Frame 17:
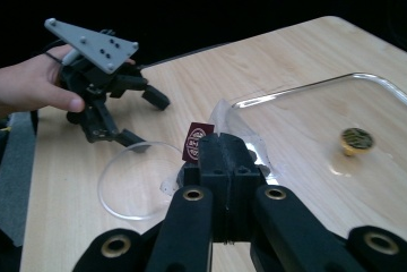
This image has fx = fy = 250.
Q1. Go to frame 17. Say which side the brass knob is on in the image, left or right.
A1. right

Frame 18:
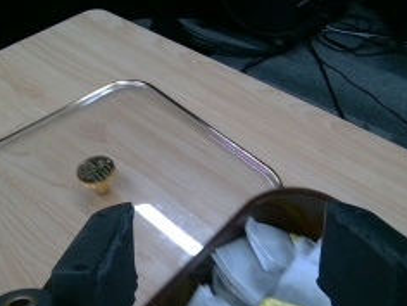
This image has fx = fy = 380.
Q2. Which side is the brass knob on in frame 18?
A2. left

